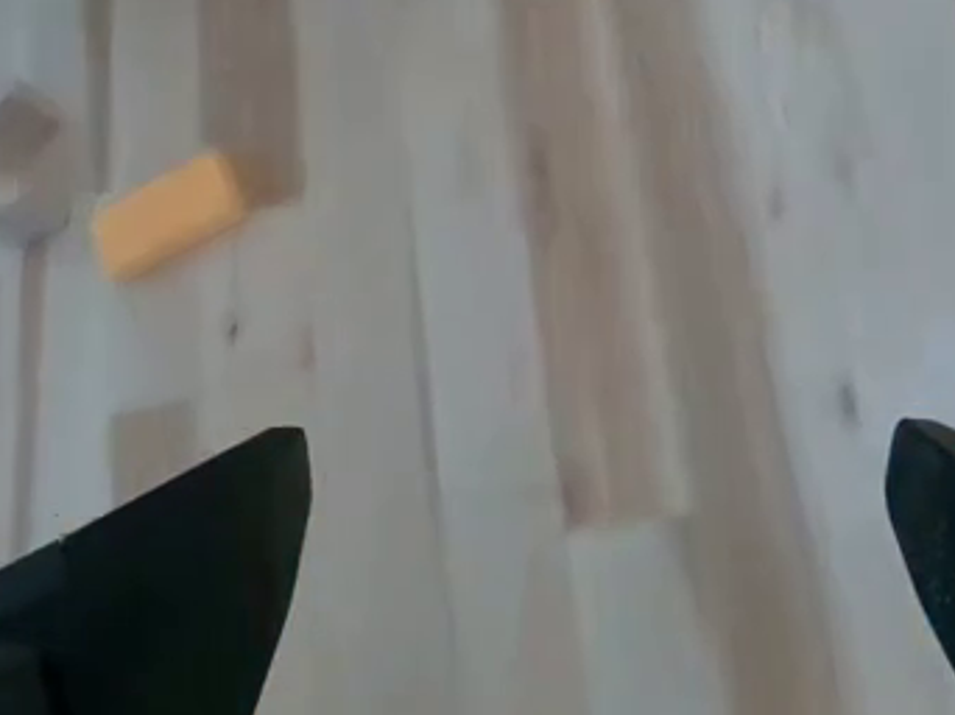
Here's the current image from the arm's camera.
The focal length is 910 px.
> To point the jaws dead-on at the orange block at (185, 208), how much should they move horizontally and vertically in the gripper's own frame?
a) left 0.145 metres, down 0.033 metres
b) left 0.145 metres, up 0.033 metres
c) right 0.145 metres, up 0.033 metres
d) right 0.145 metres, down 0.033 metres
a
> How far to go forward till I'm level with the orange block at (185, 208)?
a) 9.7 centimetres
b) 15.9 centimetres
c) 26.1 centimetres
c
